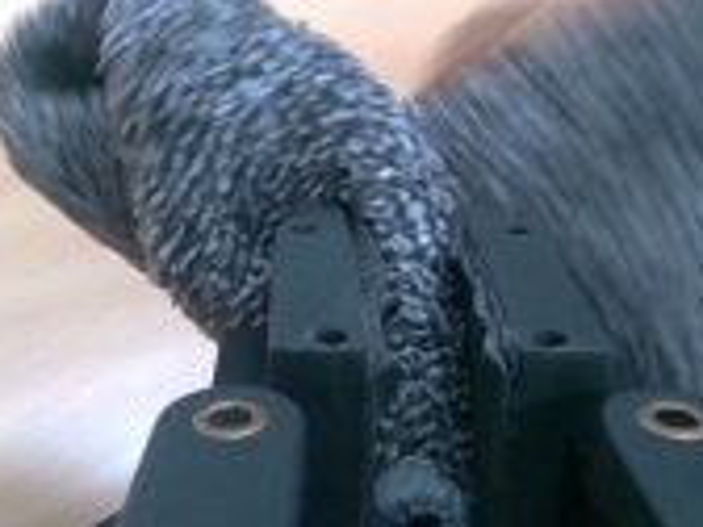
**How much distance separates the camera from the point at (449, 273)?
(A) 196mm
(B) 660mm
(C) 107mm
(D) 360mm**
(C)

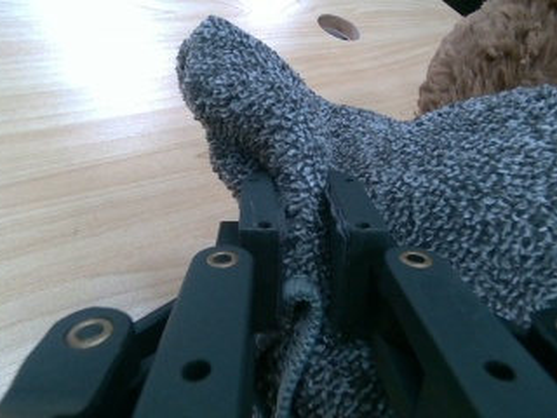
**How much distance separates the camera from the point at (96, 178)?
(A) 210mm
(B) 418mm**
(A)

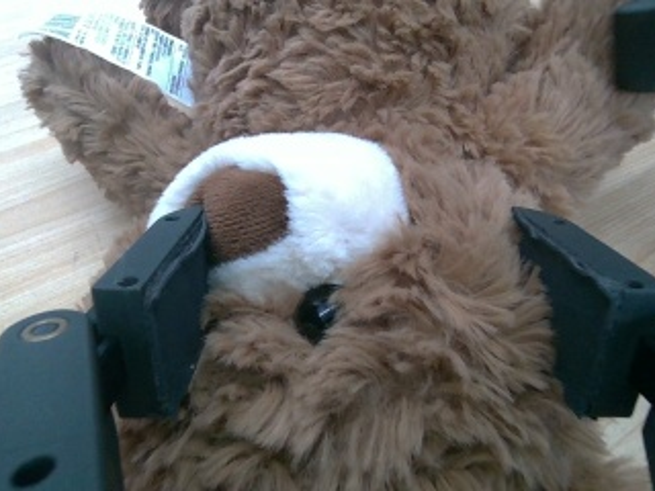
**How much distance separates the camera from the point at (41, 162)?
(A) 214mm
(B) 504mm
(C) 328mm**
(A)

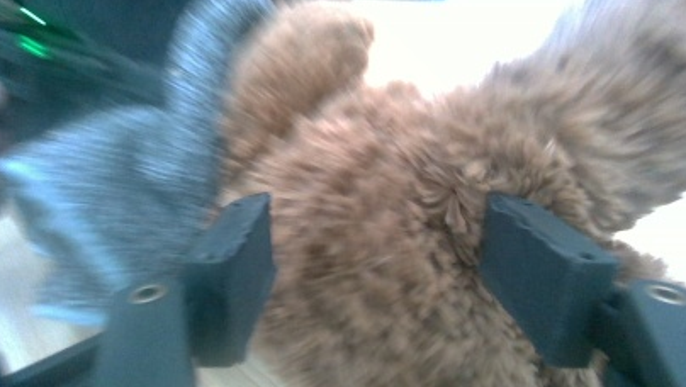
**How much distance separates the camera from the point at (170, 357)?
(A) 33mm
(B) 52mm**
(B)

